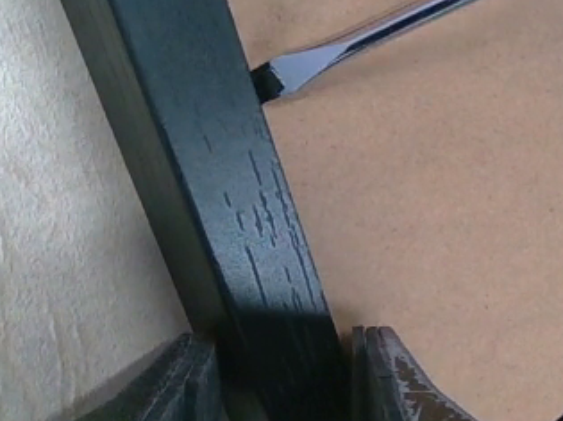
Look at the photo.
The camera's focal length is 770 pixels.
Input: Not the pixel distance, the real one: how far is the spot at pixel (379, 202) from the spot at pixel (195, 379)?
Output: 5.5 cm
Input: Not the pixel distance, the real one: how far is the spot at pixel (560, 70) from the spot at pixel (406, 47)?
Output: 4.4 cm
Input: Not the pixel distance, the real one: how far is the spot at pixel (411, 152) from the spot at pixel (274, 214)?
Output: 3.6 cm
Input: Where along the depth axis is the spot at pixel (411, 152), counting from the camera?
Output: 15.4 cm
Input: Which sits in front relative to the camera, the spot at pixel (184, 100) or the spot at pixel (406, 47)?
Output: The spot at pixel (184, 100)
